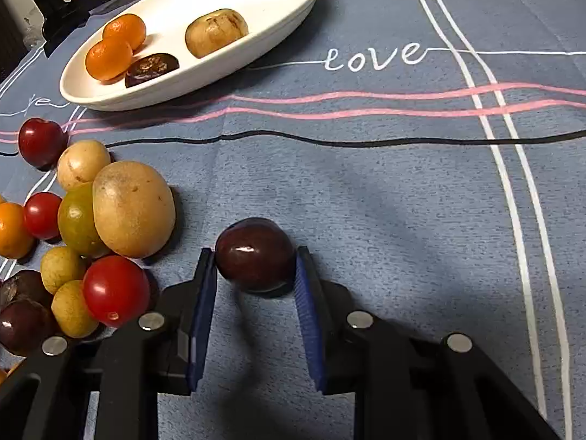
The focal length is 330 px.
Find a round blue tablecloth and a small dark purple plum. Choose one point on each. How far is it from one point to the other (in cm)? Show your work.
Round blue tablecloth: pixel (424, 166), depth ≈ 13.4 cm
Small dark purple plum: pixel (256, 254), depth ≈ 11.1 cm
Offset in the image plane ≈ 8.0 cm
Depth offset = 13.4 - 11.1 = 2.3 cm
Straight-line distance = √(offset in the image plane² + depth offset²) = √(8.0² + 2.3²) = 8.3 cm
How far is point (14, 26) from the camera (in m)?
1.217
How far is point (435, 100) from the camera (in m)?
0.153
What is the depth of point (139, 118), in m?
0.235
